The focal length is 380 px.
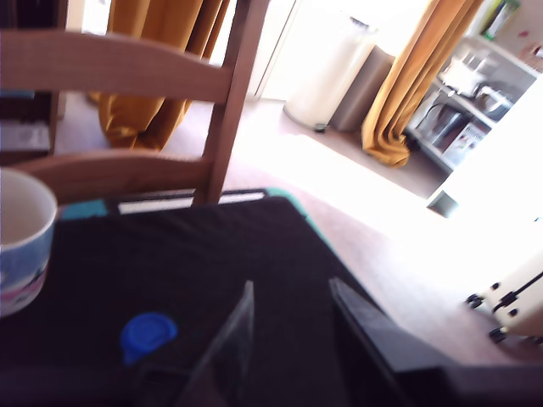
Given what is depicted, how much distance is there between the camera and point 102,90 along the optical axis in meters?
0.388

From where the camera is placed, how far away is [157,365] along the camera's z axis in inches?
3.09

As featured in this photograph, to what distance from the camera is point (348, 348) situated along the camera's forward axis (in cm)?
10.7

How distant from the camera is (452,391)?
5.4 centimetres

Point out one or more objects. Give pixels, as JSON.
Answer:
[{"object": "blue coffee cup", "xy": [21, 242]}, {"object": "blue coffee capsule", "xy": [148, 335]}, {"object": "black table", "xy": [213, 264]}]

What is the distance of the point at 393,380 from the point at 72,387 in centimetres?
5.7

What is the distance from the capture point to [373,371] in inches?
3.45

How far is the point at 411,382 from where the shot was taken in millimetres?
68

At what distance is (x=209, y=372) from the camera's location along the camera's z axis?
0.088m

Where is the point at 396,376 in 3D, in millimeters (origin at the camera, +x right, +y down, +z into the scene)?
(24, 34, 75)

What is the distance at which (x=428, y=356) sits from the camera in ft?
0.264

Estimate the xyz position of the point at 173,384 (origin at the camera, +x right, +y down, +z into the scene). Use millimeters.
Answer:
(-18, 32, 68)
